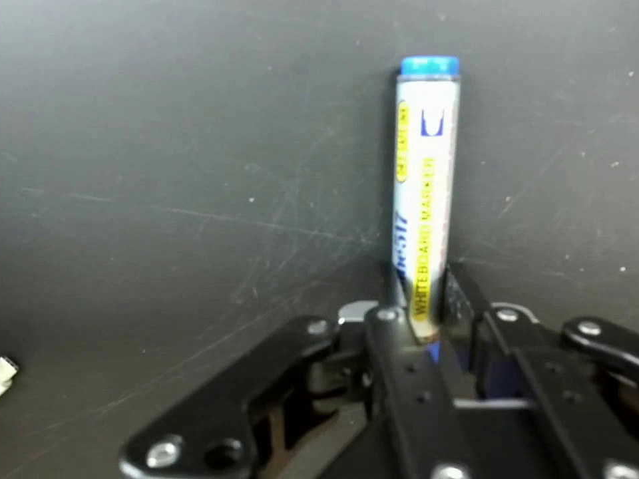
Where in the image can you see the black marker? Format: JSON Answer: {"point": null}
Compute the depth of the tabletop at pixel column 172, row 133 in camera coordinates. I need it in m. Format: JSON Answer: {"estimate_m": 0.164}
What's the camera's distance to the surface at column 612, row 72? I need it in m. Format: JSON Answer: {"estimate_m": 0.157}
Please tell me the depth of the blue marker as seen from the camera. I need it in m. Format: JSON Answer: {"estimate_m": 0.150}
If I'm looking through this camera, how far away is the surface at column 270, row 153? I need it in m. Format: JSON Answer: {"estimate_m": 0.166}
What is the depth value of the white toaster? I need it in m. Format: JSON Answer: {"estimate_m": null}
